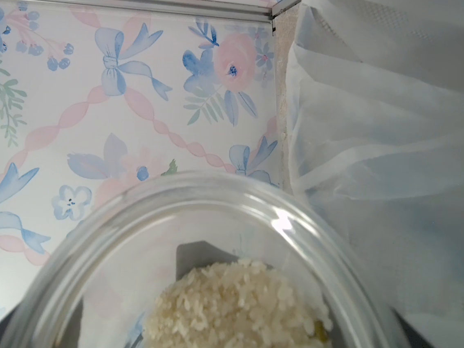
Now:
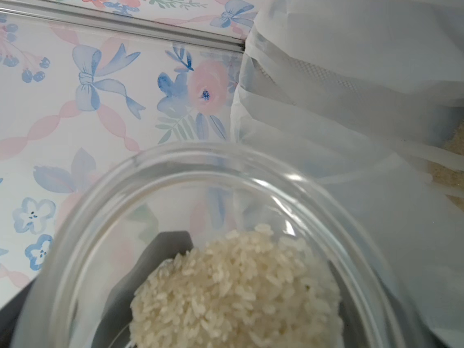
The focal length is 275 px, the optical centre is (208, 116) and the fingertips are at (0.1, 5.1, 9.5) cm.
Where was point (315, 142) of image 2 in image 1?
[392, 105]
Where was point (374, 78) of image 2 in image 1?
out of view
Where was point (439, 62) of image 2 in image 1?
out of view
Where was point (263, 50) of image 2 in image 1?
out of view
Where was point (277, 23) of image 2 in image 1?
out of view
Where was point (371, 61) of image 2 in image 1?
out of view
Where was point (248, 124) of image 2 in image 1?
[309, 88]
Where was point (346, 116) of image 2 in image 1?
[424, 72]
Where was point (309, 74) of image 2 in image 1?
[378, 24]
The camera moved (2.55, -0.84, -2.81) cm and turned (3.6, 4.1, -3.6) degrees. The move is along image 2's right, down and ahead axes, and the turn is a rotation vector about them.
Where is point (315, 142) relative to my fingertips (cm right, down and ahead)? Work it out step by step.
In image 1: (392, 105)
Lens distortion: small
Without the rotation = (392, 105) rotated by (-3.6, -4.1, 3.6) degrees = (365, 133)
Shift in x = 365 - 315 = 50 px
Pixels from centre = 365 - 208 = 157 px
Depth = (focal length * move right - pixels from centre * move ahead) / shift = (275 * 2.55 - 157 * (-2.81)) / 50 = (701.25 - (-441.17)) / 50 = 1142.42 / 50 = 22.8 cm
Right of the camera = (x - centre x) * depth / focal length = (315 - 208) * 22.8 / 275 = 8.9 cm
Down from the camera = (y - centre y) * depth / focal length = (142 - 116) * 22.8 / 275 = 2.2 cm
From the fingertips = (right, down, depth) - fingertips = (8.9, 2.2, 22.8) - (0.1, 5.1, 9.5) = (8.8, -2.9, 13.3) cm
Would the fingertips close on that exact spot? no
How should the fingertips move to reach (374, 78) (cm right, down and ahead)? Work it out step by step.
In image 1: out of view, so can't triangulate
Depth: about 22.8 cm
Right of the camera: about 13.8 cm
Down from the camera: about -2.9 cm
From the fingertips = (right, down, depth) - fingertips = (13.8, -2.9, 22.8) - (0.1, 5.1, 9.5) = (13.7, -8.0, 13.3) cm
Would the fingertips close on that exact spot? no
